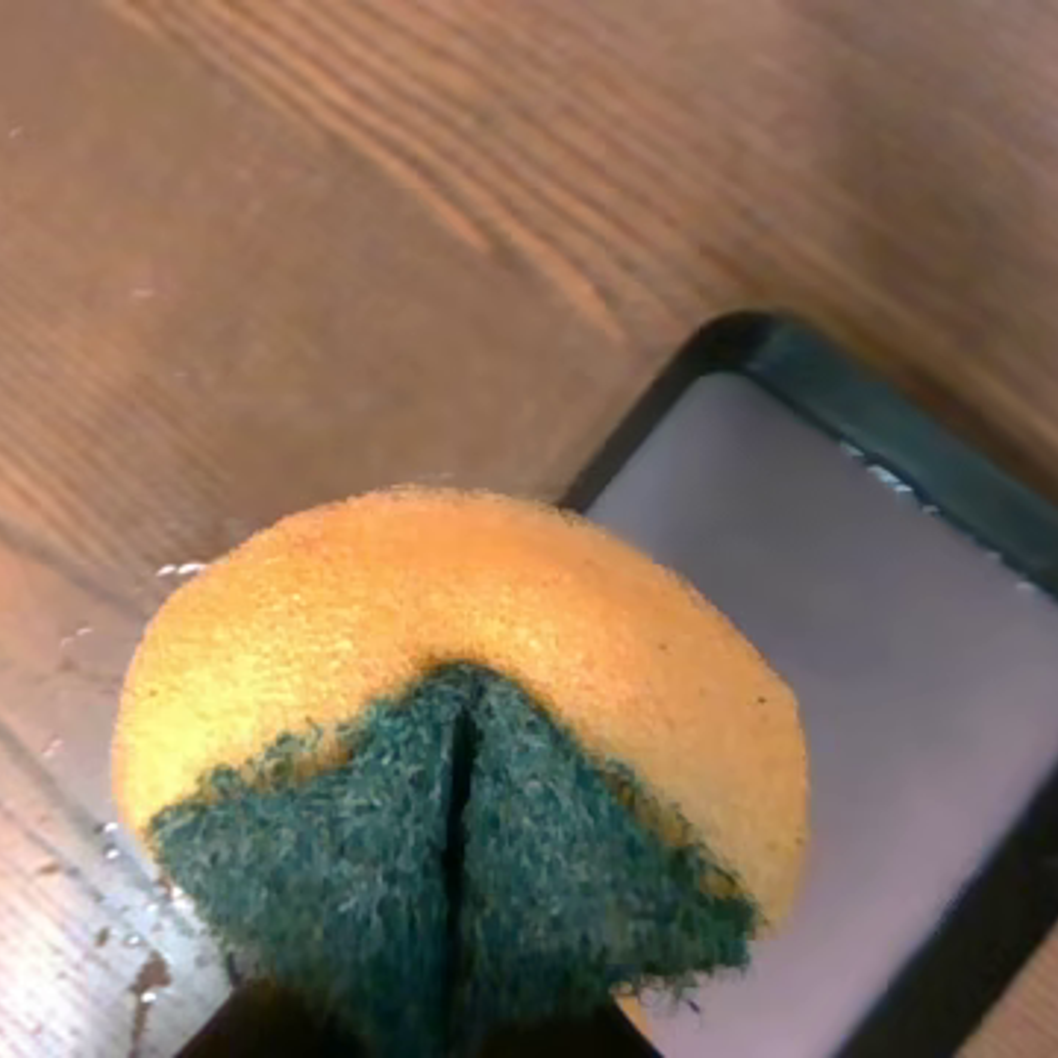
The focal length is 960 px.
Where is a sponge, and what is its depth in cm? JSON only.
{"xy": [459, 765], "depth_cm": 7.0}
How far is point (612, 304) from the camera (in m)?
0.346
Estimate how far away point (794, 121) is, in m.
0.348
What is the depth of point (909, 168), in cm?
34.2
